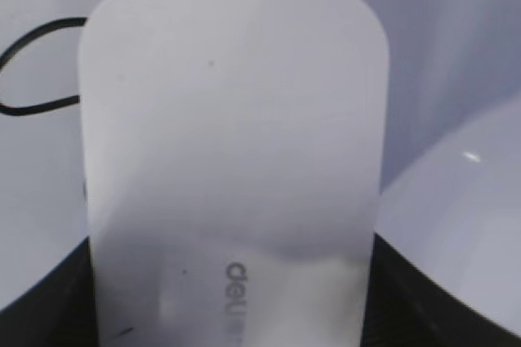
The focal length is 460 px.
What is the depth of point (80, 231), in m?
0.143
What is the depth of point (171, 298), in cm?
9.8
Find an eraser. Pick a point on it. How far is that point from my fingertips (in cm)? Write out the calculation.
Where the fingertips would meet: pixel (232, 256), depth ≈ 12.1 cm
Eraser: pixel (230, 140), depth ≈ 9.1 cm
Ahead = object depth - fingertip depth = 9.1 - 12.1 = -3.0 cm
Right of the fingertips ≈ 0.0 cm
Down from the fingertips ≈ -2.9 cm
Total distance = sqrt(ahead^2 + right^2 + down^2) = sqrt((-3.0)^2 + 0.0^2 + (-2.9)^2) = 4.2 cm
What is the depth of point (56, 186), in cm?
13.7
